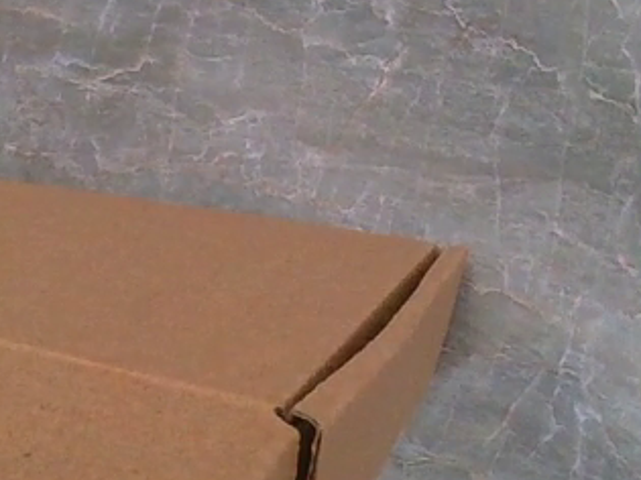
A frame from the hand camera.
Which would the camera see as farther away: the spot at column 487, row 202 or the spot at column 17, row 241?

the spot at column 487, row 202

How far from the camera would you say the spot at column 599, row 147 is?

around 0.243 metres

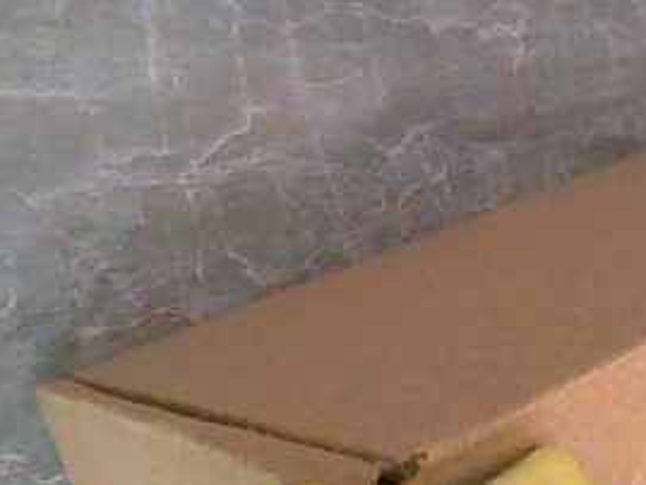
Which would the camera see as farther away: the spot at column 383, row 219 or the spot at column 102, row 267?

the spot at column 383, row 219

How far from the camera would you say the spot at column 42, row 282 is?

around 0.207 metres

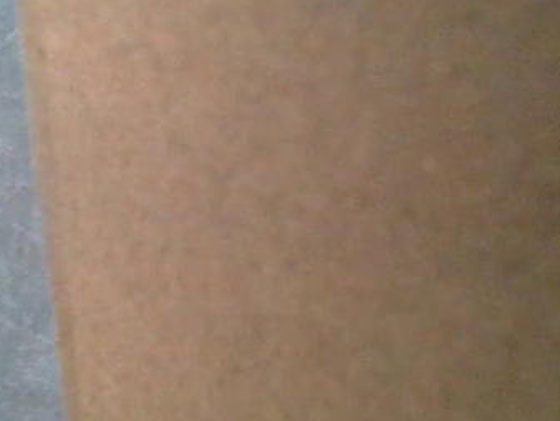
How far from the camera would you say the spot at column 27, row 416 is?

around 0.282 metres

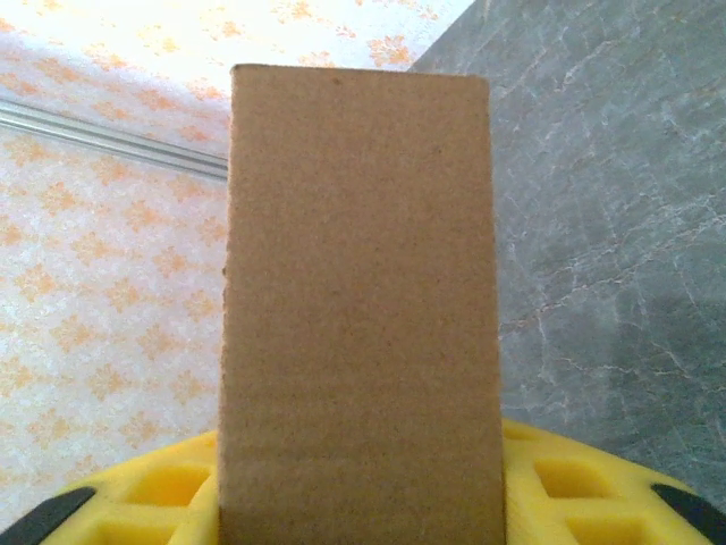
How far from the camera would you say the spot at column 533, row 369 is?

around 0.297 metres

